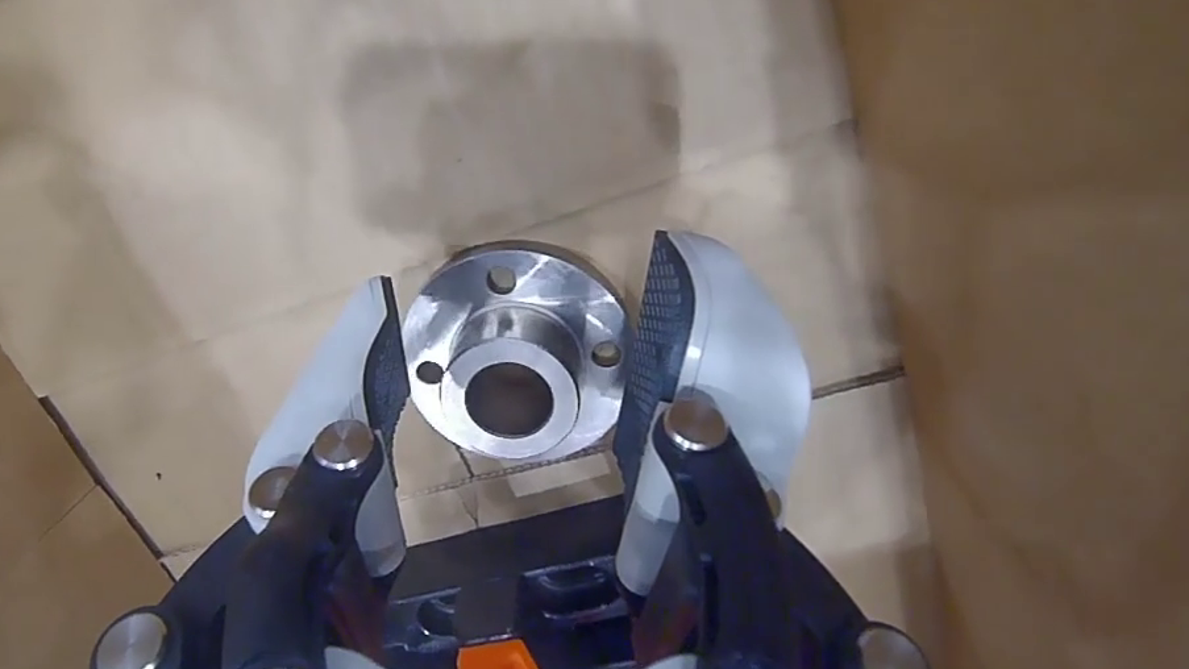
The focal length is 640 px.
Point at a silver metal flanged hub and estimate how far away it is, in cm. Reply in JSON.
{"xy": [523, 358], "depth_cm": 12.9}
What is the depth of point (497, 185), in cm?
14.7
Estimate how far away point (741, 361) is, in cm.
8.8
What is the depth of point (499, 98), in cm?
14.0
